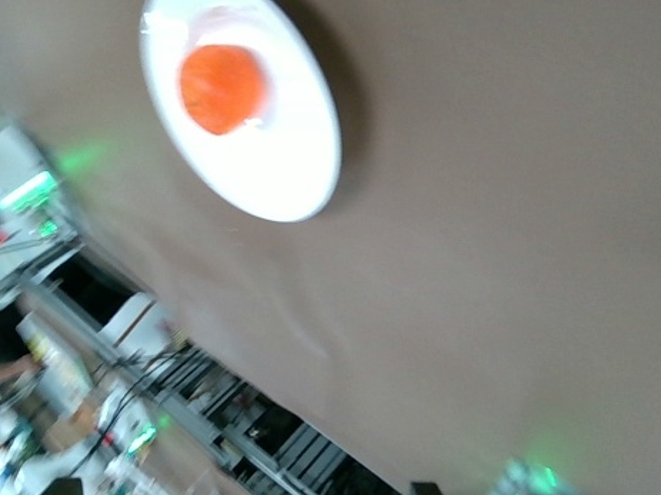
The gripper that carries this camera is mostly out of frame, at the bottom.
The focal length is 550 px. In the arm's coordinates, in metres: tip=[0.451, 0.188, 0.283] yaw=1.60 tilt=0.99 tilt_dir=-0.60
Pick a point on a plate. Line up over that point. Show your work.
Plate: pixel (287, 166)
Spot straight below the gripper: (603, 109)
Offset right in the picture ≈ -0.220 m
Offset up in the picture ≈ -0.137 m
Picture right, in the arm's axes = (cos(yaw), sin(yaw)) = (cos(1.60), sin(1.60)) = (-0.029, 1.000)
Picture up, in the arm's axes = (-sin(yaw), cos(yaw)) = (-1.000, -0.029)
Move = offset right × picture right + offset up × picture up = -0.220 × (-0.029, 1.000) + (-0.137) × (-1.000, -0.029) = (0.143, -0.216) m
New position = tip + move = (0.451, 0.188) + (0.143, -0.216) = (0.594, -0.028) m
Length of the move = √(0.143² + (-0.216)²) = 0.259 m
Lined up before moving (within 0.02 m)? 0.259 ≥ 0.02, so no
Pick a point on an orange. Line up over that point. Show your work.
Orange: pixel (223, 87)
Spot straight below the gripper: (603, 109)
Offset right in the picture ≈ -0.263 m
Offset up in the picture ≈ -0.063 m (as if seen from straight overhead; perspective puts the point's pixel above the landing spot)
Picture right, in the arm's axes = (cos(yaw), sin(yaw)) = (cos(1.60), sin(1.60)) = (-0.029, 1.000)
Picture up, in the arm's axes = (-sin(yaw), cos(yaw)) = (-1.000, -0.029)
Move = offset right × picture right + offset up × picture up = -0.263 × (-0.029, 1.000) + (-0.063) × (-1.000, -0.029) = (0.071, -0.261) m
New position = tip + move = (0.451, 0.188) + (0.071, -0.261) = (0.522, -0.073) m
Length of the move = √(0.071² + (-0.261)²) = 0.270 m
Lined up before moving (within 0.02 m)? 0.270 ≥ 0.02, so no
